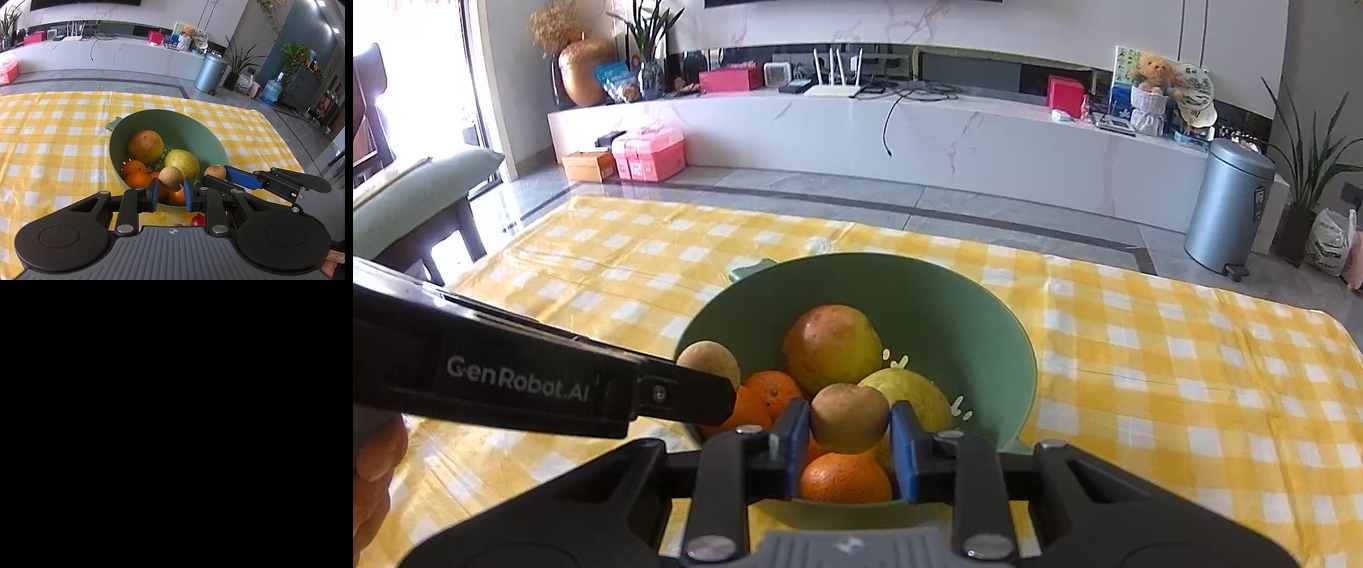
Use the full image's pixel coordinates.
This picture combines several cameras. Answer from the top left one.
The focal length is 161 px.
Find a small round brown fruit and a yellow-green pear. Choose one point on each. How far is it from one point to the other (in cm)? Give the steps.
Small round brown fruit: at (171, 179), depth ≈ 14.6 cm
Yellow-green pear: at (182, 163), depth ≈ 26.0 cm
Offset across the image ≈ 1.7 cm
Depth offset = 26.0 − 14.6 = 11.4 cm
Distance = √(offset across the image² + depth offset²) = √(1.7² + 11.4²) = 11.5 cm
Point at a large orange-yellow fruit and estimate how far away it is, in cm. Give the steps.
Location: (145, 146)
Opposite edges: (130, 139), (162, 153)
Size in the image = √((162 − 130)² + (153 − 139)²) = 35 px
True size ≈ 6.2 cm
Depth = focal length × true size ÷ size in the image = 161 × 6.2 ÷ 35 = 28.5 cm
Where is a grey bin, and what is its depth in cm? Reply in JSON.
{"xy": [210, 73], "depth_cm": 147.5}
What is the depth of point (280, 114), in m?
2.148
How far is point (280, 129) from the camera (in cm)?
172.9
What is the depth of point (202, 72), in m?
1.533
